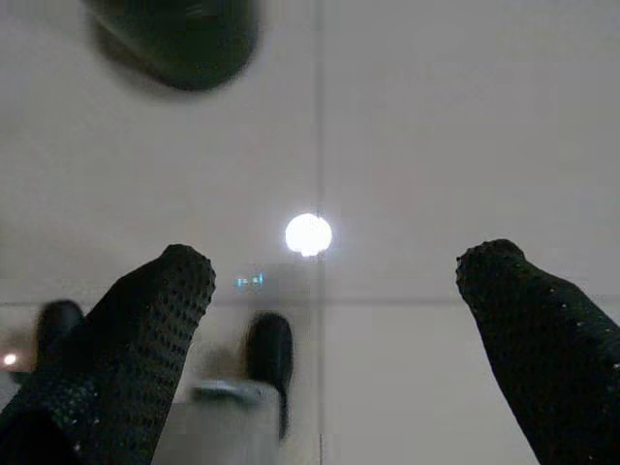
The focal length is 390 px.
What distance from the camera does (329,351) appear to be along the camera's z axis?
58.1 centimetres

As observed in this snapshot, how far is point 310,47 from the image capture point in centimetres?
61.0

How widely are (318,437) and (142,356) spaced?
0.58m

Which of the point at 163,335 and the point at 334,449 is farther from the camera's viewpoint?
the point at 334,449

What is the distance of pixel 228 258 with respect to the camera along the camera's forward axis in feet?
1.93

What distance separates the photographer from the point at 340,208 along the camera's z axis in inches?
23.41

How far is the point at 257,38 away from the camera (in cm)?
60.0

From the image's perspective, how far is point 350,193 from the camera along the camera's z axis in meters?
0.60

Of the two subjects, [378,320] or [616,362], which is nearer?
[616,362]

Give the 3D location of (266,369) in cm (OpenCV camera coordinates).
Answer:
(-5.8, 19.0, 52.3)

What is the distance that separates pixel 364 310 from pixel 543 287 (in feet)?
1.71

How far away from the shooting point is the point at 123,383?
0.204ft

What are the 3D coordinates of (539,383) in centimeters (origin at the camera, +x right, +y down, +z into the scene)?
(4.1, 2.8, 6.9)

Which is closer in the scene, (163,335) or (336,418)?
(163,335)

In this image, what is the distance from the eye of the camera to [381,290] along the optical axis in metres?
0.58

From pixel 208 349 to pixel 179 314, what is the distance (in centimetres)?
53.1

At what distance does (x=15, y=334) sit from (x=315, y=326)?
441 millimetres
